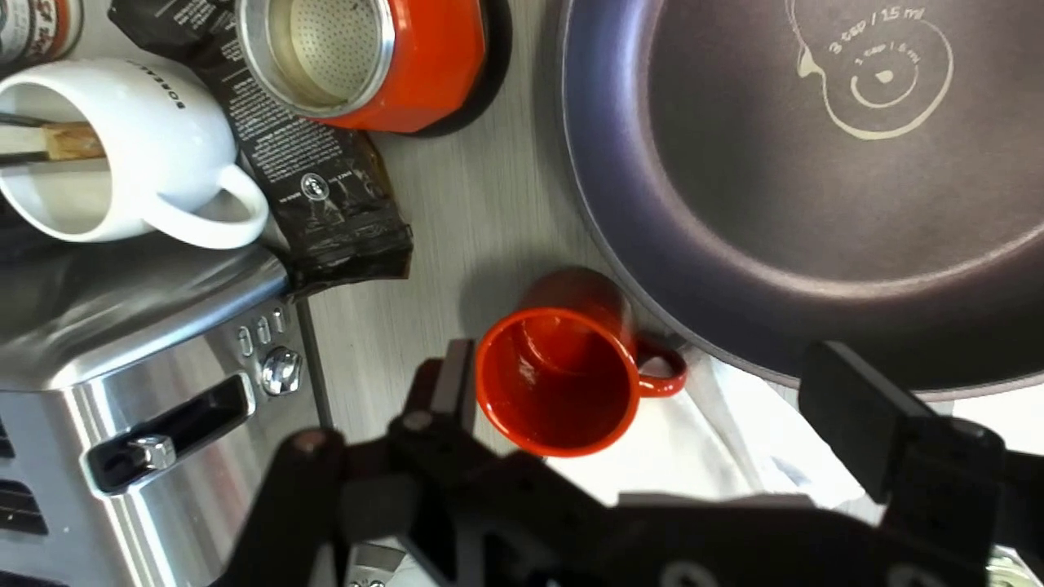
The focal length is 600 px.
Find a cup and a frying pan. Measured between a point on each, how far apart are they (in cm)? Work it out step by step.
Cup: at (95, 200), depth ≈ 36.5 cm
Frying pan: at (806, 133), depth ≈ 31.4 cm
Difference across the image ≈ 40.9 cm
Depth difference = 36.5 - 31.4 = 5.1 cm
Straight-line distance = sqrt(difference across the image^2 + depth difference^2) = sqrt(40.9^2 + 5.1^2) = 41.2 cm
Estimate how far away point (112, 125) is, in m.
0.315
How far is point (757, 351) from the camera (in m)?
0.319
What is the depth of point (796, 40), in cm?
30.1
